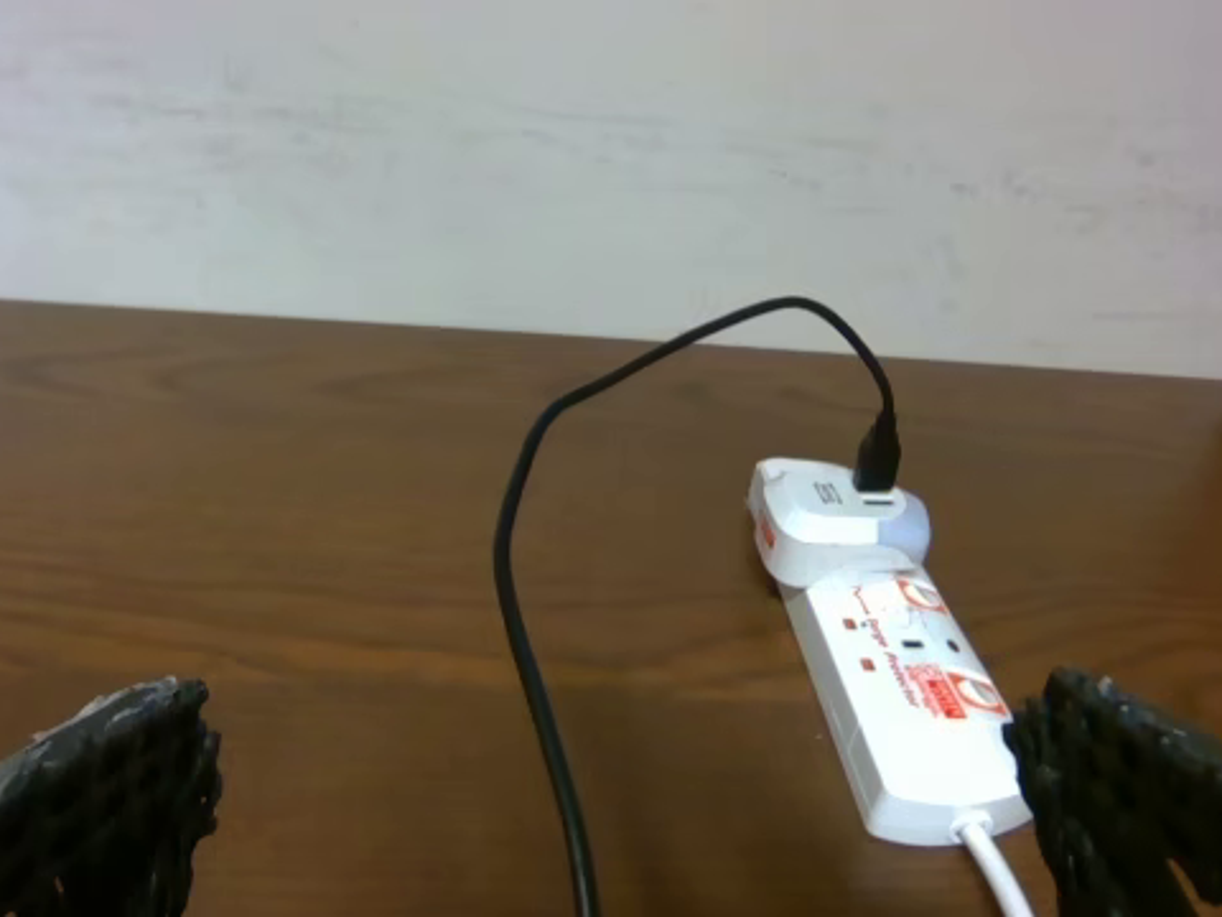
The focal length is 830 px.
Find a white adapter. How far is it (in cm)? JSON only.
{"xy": [917, 711], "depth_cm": 30.0}
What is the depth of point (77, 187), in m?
0.553
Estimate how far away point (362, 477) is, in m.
0.451
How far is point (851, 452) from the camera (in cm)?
50.4
